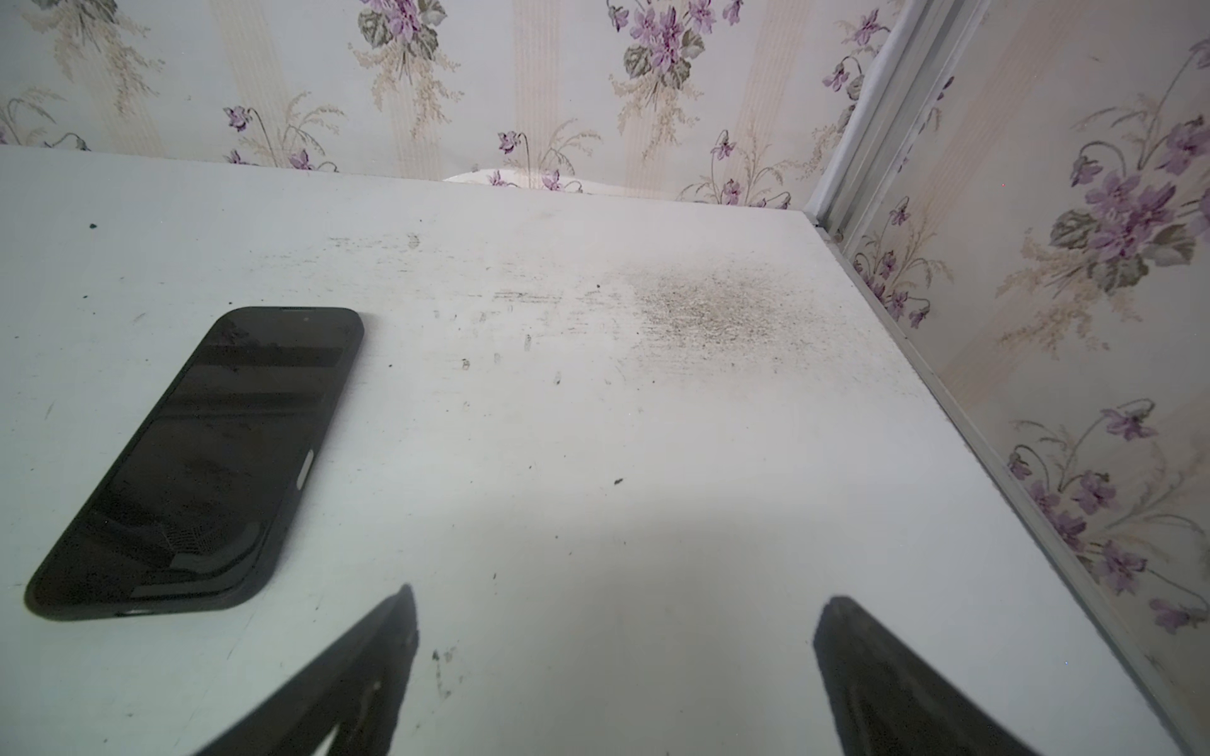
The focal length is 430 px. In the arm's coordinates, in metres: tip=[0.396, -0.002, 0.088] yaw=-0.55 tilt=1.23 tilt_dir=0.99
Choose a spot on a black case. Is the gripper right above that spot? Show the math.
Black case: pixel (294, 499)
Spot straight below the gripper: (586, 691)
Gap right in the picture ≈ -0.128 m
Gap up in the picture ≈ 0.061 m
Picture right, in the arm's axes = (cos(yaw), sin(yaw)) = (cos(-0.55), sin(-0.55)) = (0.853, -0.523)
Picture up, in the arm's axes = (-sin(yaw), cos(yaw)) = (0.523, 0.853)
Move = gap right × picture right + gap up × picture up = -0.128 × (0.853, -0.523) + 0.061 × (0.523, 0.853) = (-0.077, 0.119) m
Goal = tip + move = (0.396, -0.002) + (-0.077, 0.119) = (0.319, 0.117) m
Distance to move = √((-0.077)² + 0.119²) = 0.142 m
Lined up (within 0.02 m)? 0.142 ≥ 0.02, so no
